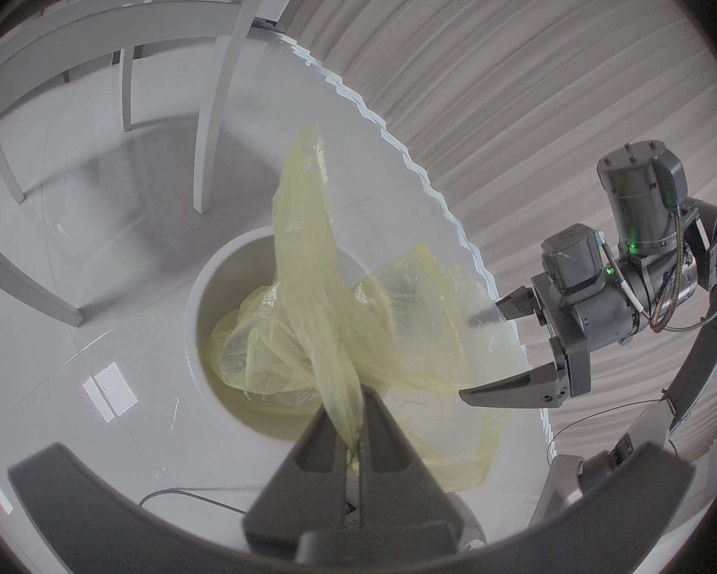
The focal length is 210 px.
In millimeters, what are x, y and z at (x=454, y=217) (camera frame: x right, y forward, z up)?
(577, 1186, 409)

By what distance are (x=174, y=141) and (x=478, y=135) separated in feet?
4.21

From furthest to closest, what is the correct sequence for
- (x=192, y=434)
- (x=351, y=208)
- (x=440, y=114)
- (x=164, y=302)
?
(x=440, y=114) → (x=351, y=208) → (x=164, y=302) → (x=192, y=434)

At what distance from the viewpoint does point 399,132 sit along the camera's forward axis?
1105 millimetres

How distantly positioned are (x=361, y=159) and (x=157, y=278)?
852 mm

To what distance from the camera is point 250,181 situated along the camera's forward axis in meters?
0.48

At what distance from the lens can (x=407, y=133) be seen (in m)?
1.08

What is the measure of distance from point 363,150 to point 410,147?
428mm

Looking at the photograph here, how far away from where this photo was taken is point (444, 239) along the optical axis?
1.03m

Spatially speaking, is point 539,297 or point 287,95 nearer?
point 539,297

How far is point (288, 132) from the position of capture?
0.63m

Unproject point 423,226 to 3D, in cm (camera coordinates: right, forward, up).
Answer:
(29.9, 94.4, 27.3)

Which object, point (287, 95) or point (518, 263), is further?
point (518, 263)

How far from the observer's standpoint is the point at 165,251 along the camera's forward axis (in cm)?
31.8

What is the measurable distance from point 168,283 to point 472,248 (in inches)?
55.18

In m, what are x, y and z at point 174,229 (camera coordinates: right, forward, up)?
(-0.373, 0.338, 0.115)

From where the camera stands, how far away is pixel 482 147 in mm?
897

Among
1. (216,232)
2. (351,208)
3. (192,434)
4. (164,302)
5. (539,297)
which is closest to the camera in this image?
(539,297)

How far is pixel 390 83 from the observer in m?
0.95

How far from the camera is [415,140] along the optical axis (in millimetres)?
1080

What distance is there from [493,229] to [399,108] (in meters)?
0.89

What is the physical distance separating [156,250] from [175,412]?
0.30 meters

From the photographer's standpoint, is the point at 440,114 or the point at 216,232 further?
the point at 440,114
